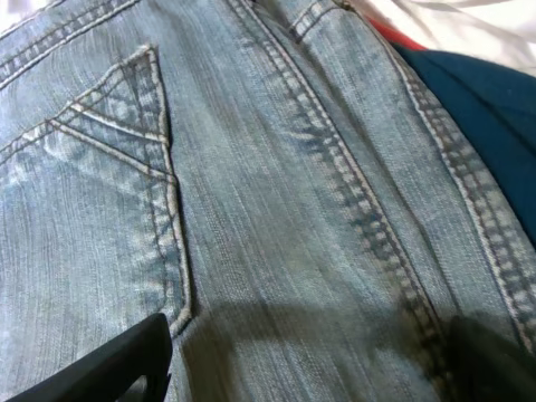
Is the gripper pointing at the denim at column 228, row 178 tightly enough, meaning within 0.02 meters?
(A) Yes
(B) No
(B) No

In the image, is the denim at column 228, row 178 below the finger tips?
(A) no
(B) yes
(A) no

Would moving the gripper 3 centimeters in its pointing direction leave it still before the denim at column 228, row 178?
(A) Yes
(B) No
(A) Yes

